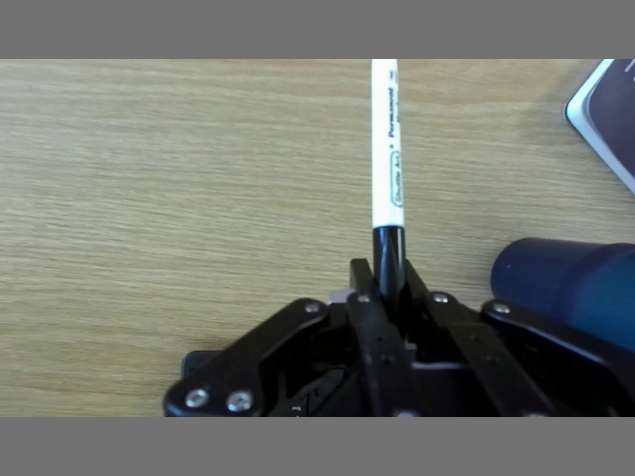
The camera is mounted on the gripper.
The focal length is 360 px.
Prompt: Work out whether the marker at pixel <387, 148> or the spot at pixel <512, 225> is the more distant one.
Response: the spot at pixel <512, 225>

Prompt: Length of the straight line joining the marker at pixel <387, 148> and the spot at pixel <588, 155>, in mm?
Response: approximately 217 mm

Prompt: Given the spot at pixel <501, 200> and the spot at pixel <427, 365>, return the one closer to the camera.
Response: the spot at pixel <427, 365>

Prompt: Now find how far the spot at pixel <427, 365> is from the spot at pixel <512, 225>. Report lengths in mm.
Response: approximately 214 mm

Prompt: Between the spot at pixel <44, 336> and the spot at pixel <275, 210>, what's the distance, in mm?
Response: approximately 172 mm

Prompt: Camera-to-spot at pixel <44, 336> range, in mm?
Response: approximately 238 mm

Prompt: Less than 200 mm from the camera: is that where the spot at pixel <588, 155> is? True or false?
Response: false

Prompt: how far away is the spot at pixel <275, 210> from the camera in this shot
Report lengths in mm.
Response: approximately 244 mm

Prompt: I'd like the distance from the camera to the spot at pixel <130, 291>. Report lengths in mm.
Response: approximately 241 mm

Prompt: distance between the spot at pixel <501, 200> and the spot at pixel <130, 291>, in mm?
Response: approximately 267 mm

